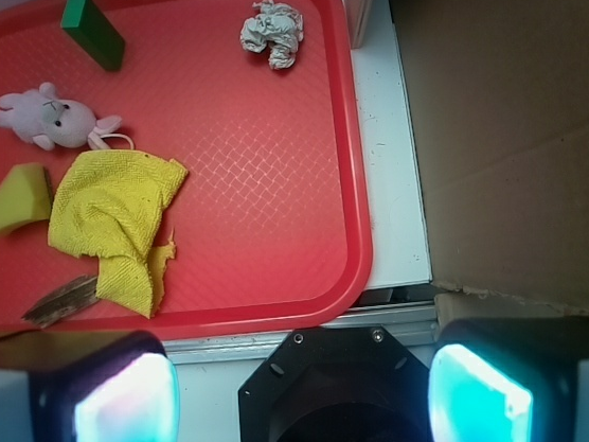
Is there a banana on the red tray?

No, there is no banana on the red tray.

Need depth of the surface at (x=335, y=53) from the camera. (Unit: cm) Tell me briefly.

It's roughly 29.8 centimetres from the lens.

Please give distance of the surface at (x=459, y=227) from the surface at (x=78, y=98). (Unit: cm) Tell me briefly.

34.4 centimetres or so.

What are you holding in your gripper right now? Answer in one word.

Nothing

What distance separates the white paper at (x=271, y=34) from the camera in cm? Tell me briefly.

Maybe 29.2 centimetres.

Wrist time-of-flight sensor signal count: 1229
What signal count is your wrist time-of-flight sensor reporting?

My wrist time-of-flight sensor is reporting a signal count of 1229.

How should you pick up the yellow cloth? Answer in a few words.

Pinch a raised fold and lift.

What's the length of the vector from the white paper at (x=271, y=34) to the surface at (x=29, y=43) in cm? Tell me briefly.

About 24.5 centimetres apart.

